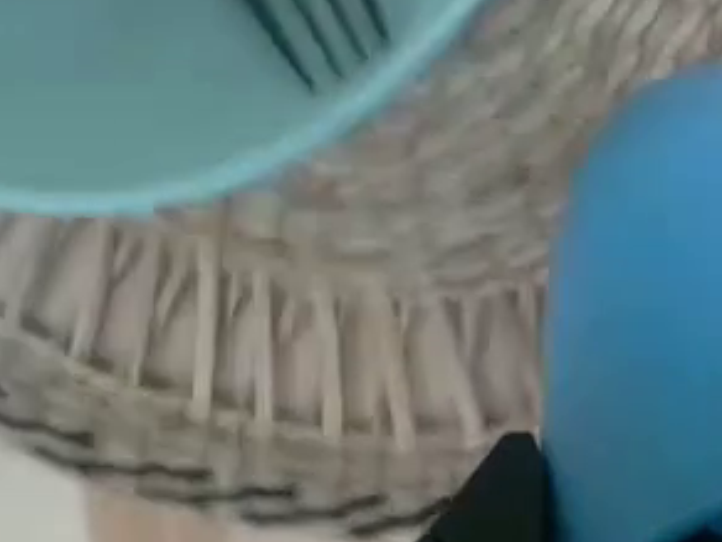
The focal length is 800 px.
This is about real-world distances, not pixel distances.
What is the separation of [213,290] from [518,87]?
85mm

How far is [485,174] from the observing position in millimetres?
179

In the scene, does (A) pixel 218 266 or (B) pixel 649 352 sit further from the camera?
(A) pixel 218 266

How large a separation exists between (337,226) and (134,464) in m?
0.08

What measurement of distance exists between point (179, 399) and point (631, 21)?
0.447 feet

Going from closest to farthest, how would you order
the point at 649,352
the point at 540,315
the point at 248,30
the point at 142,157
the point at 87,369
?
the point at 649,352
the point at 142,157
the point at 248,30
the point at 540,315
the point at 87,369

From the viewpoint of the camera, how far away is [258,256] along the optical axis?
0.633 feet

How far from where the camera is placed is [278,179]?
0.19 m

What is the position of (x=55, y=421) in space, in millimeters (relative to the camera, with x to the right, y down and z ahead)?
(-74, 38, 206)

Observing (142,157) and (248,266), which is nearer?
(142,157)

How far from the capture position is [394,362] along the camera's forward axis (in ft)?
0.62

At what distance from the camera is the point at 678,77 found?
6.40 inches

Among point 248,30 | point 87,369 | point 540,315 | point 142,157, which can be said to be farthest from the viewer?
point 87,369

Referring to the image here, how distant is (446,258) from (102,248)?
0.269 feet

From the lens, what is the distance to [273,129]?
4.58 inches

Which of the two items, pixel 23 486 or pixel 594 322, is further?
pixel 23 486

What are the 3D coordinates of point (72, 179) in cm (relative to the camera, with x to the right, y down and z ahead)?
(-4.0, -1.2, 12.0)

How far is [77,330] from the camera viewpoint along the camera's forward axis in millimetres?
204

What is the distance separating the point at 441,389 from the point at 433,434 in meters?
0.01

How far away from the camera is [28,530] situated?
0.701ft

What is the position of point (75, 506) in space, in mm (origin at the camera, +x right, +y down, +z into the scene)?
(-71, 60, 209)

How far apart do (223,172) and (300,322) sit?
8.4 cm

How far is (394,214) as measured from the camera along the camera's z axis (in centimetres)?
18.5
